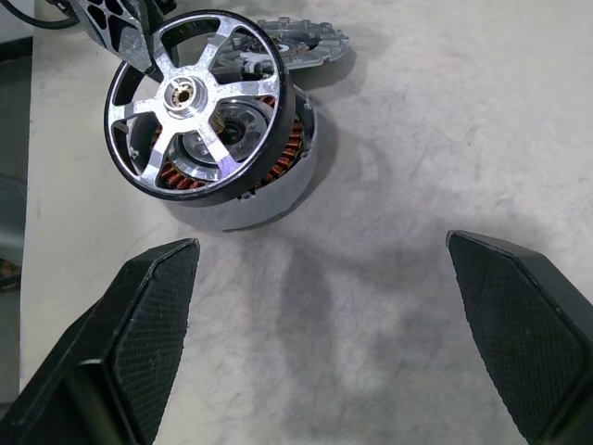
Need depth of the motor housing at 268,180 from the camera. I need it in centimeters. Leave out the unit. 15.9
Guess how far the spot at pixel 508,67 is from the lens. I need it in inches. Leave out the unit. 9.3
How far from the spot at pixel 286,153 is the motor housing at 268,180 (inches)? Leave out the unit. 0.7
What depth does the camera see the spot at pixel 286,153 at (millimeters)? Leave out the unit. 170
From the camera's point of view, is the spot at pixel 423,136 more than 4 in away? yes
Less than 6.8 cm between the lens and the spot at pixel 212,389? no
